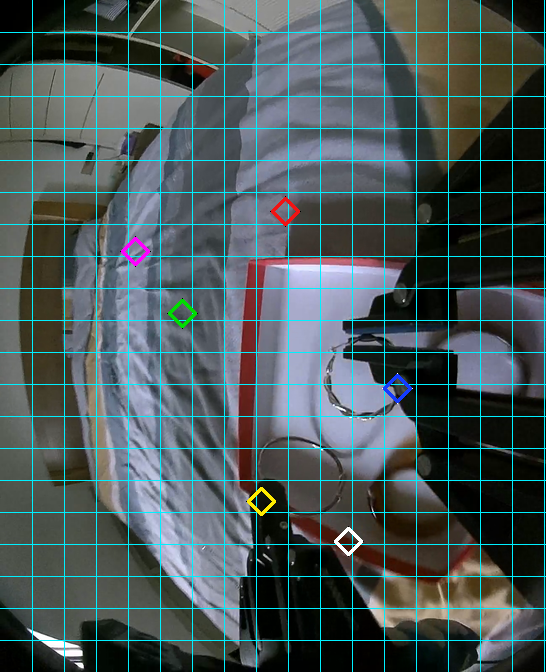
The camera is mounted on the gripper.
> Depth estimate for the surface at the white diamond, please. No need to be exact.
15 centimetres.
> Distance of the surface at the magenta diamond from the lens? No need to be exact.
50 centimetres.
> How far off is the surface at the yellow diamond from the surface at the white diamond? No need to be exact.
10 centimetres.
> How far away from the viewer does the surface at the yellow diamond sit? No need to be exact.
13 centimetres.
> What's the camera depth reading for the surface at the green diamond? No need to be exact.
33 centimetres.
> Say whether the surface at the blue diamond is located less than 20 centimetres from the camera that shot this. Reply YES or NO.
YES.
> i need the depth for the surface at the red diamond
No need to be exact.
20 centimetres.
